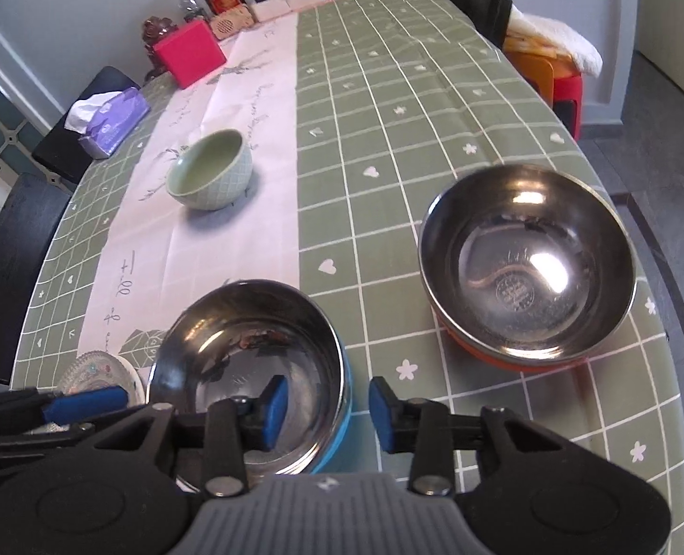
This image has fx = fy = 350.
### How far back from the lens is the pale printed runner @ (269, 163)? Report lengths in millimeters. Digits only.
383

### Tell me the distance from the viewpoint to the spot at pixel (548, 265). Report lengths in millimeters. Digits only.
193

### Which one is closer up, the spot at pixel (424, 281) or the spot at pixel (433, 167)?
spot at pixel (424, 281)

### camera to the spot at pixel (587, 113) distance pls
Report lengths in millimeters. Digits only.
1095

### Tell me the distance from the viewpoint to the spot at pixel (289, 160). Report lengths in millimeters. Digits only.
375

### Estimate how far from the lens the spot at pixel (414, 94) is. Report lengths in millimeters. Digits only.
379

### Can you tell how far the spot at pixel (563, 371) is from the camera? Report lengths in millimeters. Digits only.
194

